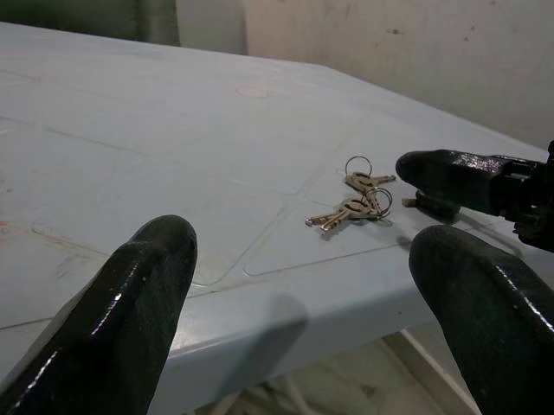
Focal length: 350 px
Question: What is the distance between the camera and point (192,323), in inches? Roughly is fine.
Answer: ~6 inches

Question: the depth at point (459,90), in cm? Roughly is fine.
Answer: ~85 centimeters

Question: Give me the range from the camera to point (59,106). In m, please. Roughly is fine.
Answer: ~0.33 meters

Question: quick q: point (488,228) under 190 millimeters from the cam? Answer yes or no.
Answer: no

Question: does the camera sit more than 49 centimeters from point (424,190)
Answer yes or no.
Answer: no

